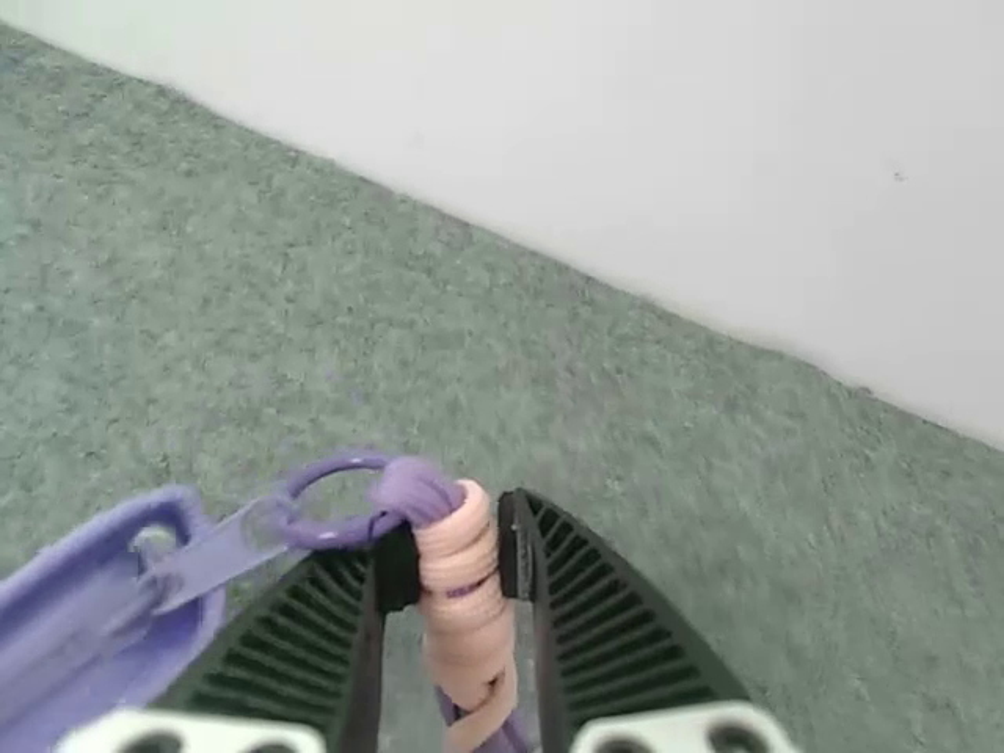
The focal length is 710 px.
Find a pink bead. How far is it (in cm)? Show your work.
Position in the image: (458, 573)
Edge pixels: (423, 620), (512, 611)
Span in pixels = √((512 − 423)² + (620 − 611)²) = 89 px
Physical span ≈ 1.6 cm
Distance from the camera = focal length × physical span ÷ span in pixels = 710 × 1.6 ÷ 89 = 12.8 cm
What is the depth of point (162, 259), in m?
0.37
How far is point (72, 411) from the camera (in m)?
0.31
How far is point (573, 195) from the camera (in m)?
0.40
